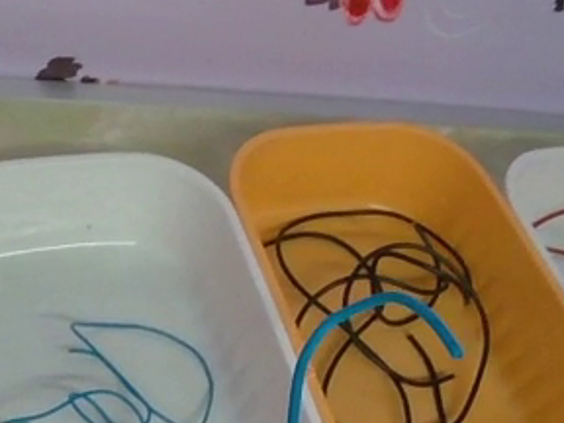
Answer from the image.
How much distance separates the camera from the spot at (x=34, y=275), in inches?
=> 16.0 in.
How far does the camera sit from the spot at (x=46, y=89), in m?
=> 0.530 m.
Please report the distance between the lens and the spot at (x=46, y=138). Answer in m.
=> 0.482 m.
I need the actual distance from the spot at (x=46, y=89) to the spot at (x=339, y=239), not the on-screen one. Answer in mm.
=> 228 mm.
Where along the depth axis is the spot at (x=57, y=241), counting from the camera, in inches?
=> 16.5 in.
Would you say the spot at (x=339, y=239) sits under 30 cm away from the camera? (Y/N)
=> N.
